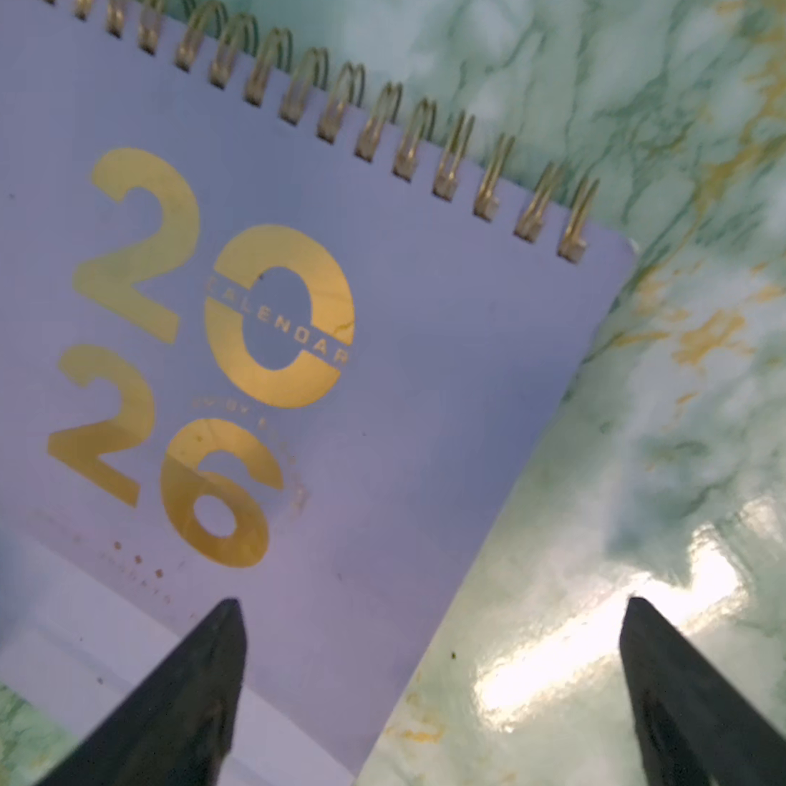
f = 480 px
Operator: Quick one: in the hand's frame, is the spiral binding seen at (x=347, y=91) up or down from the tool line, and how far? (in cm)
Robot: 8.9 up
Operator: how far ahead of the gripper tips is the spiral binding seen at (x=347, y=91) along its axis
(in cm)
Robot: 5.3
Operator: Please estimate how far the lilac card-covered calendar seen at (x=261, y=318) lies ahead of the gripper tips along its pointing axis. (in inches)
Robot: 1.5
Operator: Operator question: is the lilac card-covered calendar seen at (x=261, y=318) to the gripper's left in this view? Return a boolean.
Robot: True
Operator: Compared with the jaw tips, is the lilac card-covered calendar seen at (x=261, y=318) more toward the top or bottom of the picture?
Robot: Top
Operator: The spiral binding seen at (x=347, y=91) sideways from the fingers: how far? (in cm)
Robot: 1.7 to the left
